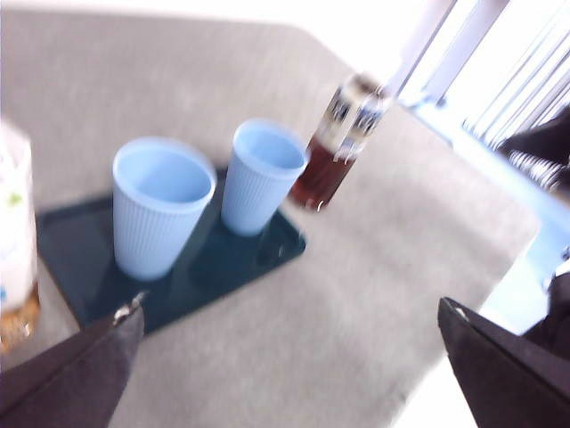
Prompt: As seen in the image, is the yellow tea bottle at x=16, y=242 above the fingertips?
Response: yes

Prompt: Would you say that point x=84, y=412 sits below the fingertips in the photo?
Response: yes

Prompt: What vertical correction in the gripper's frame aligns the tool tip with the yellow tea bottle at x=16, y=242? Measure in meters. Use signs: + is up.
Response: -0.037

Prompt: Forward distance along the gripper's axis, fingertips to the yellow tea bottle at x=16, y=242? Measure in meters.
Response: 0.134

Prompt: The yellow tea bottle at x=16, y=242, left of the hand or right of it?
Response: left

